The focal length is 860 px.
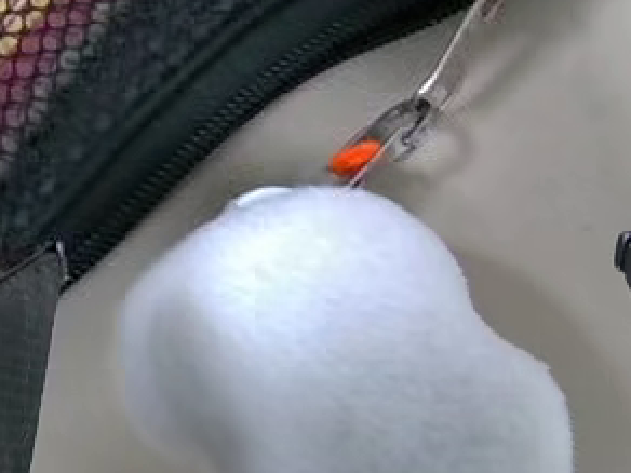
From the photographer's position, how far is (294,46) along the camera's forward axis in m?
0.141

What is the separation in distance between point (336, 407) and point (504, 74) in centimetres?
7.7

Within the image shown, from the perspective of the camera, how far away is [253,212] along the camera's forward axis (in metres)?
0.107

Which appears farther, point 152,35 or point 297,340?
point 152,35

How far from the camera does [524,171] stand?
5.76 inches

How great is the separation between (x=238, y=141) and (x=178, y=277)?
4.8 centimetres

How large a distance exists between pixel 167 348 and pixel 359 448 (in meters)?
0.028

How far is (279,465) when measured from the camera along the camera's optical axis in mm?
100

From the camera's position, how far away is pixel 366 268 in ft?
0.335

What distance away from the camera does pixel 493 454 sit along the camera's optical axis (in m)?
0.102

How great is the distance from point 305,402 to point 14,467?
1.28 inches

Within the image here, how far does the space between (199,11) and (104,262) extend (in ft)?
0.153

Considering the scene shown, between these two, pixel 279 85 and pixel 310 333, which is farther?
pixel 279 85

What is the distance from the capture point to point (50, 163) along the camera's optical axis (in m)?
0.138

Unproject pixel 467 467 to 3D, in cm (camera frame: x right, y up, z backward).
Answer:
(1.7, -2.6, -10.0)

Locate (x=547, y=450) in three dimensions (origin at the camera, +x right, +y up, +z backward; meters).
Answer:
(0.028, -0.026, -0.106)

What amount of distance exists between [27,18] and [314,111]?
53mm

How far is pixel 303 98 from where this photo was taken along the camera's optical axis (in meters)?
0.150

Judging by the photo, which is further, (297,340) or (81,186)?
(81,186)

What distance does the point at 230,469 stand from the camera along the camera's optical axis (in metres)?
0.105

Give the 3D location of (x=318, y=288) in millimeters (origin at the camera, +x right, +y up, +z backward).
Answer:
(0, -6, -101)
